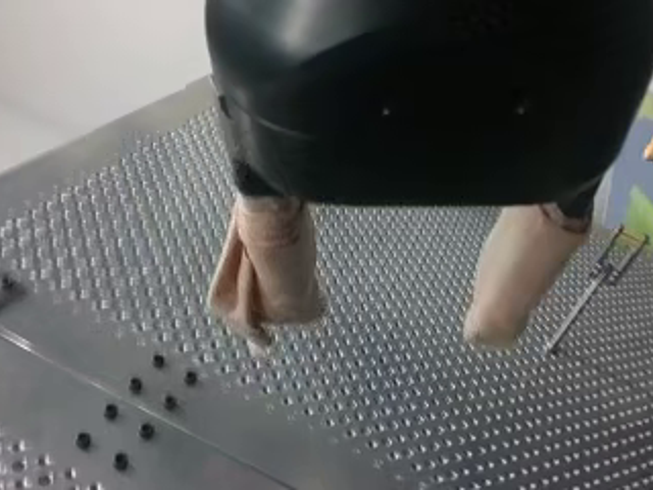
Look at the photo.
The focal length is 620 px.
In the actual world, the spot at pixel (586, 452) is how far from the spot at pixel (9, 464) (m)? They're about 0.483 meters apart.
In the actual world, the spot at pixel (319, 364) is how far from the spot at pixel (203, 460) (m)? They're about 0.146 meters apart.
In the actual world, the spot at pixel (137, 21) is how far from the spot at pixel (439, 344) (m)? They're about 1.334 meters apart.
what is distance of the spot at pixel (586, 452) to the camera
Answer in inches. 22.6 inches from the camera.
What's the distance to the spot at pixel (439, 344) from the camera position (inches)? It's roughly 25.1 inches from the lens.
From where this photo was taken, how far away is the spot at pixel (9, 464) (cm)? About 41.3 centimeters.
